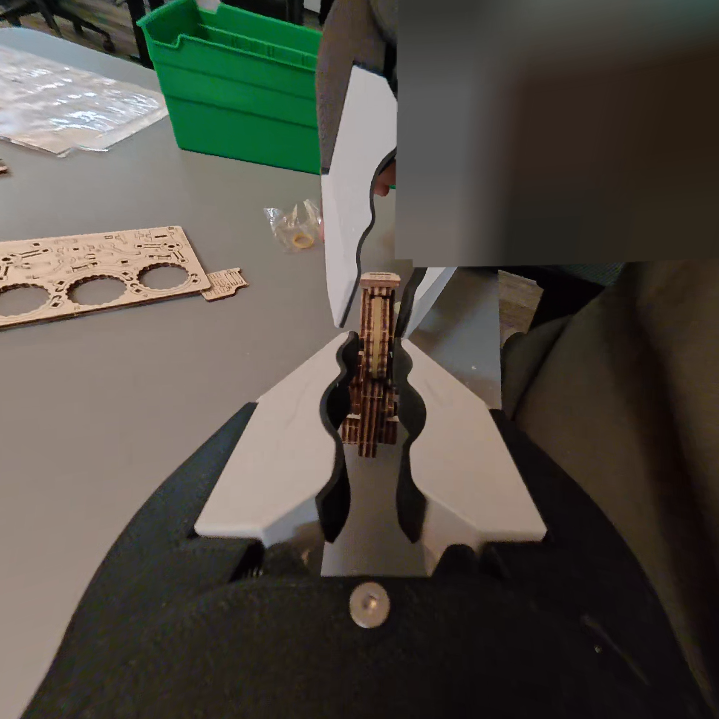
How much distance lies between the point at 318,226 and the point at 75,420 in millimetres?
251

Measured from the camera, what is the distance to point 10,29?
21.27 inches

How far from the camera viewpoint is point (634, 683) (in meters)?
0.040

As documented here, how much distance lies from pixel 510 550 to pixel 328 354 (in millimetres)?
78

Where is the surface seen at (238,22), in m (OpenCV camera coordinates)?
(-0.155, -0.435, 0.469)

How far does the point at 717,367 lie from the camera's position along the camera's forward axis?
0.149 m

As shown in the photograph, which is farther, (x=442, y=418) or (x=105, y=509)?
(x=105, y=509)

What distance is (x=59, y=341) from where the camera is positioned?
21.9 centimetres

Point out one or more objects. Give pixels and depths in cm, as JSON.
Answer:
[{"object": "small plastic bag", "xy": [296, 232], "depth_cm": 33.8}, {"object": "grey table", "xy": [144, 382], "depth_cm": 21.0}, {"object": "green bin", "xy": [241, 94], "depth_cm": 36.8}, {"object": "punched wooden sheet", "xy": [77, 280], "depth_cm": 24.8}, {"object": "small layered wooden model", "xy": [376, 360], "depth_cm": 13.8}]

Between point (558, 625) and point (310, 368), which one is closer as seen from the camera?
point (558, 625)

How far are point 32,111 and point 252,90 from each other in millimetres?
242

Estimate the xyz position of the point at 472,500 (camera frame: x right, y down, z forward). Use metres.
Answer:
(0.023, 0.029, 0.067)

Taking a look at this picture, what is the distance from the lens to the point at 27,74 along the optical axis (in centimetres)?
45.1

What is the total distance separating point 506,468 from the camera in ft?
0.243

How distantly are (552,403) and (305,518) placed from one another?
22.9 cm

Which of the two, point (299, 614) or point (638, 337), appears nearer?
point (299, 614)

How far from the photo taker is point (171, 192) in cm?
34.7

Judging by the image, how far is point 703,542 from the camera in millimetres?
136
